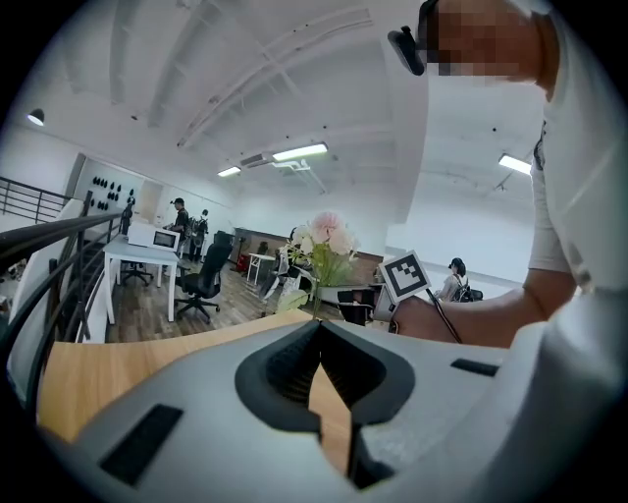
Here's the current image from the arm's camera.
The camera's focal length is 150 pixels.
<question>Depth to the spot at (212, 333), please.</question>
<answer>Around 0.48 m.</answer>
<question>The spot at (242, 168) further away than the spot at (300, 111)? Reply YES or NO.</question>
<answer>YES.</answer>
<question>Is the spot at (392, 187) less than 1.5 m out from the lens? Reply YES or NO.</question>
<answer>NO.</answer>
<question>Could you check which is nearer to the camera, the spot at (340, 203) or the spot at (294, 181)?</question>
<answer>The spot at (340, 203).</answer>
